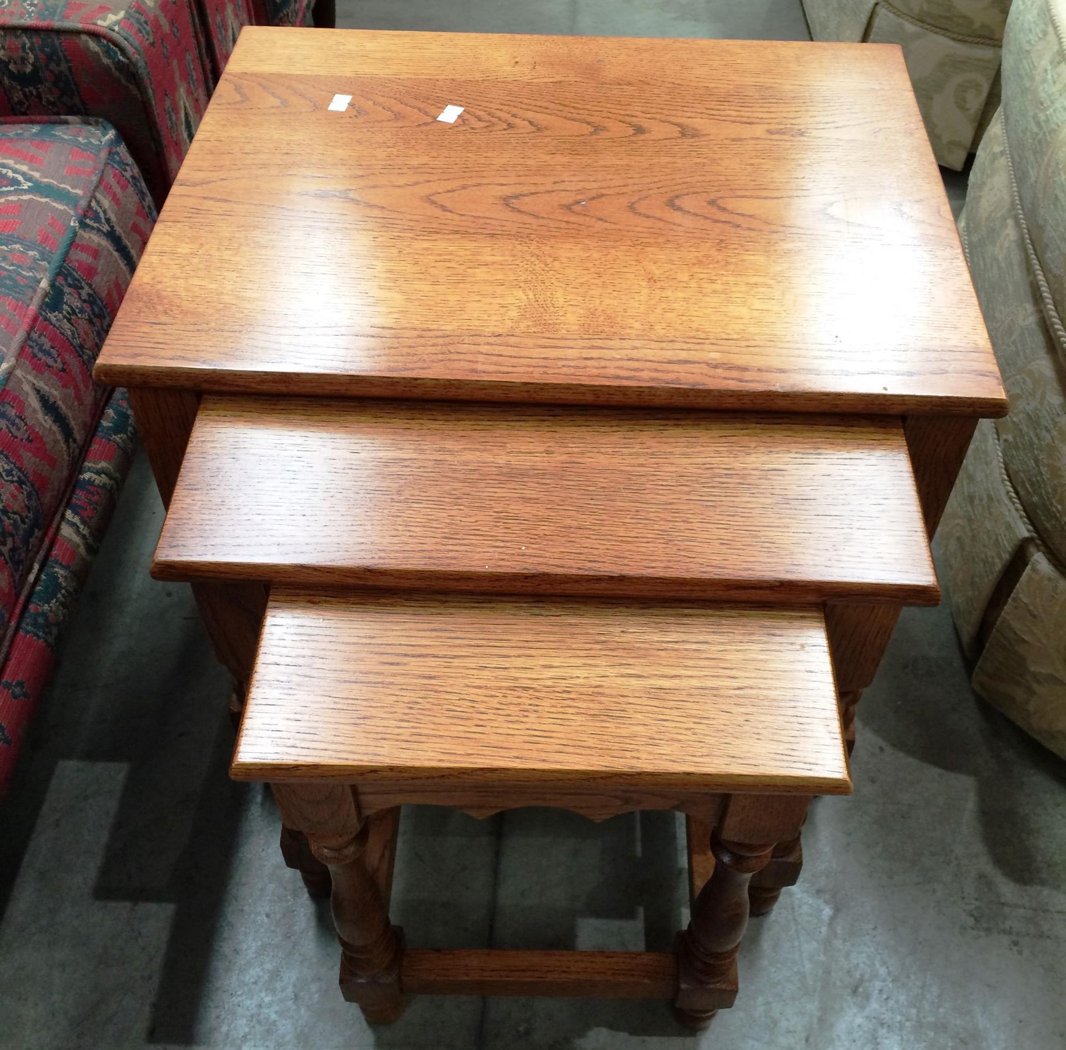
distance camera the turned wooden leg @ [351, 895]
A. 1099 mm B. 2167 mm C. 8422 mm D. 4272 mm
A.
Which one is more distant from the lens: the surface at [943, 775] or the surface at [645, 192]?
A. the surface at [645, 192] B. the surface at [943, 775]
B.
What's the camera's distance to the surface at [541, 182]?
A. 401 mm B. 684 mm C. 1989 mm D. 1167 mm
D.
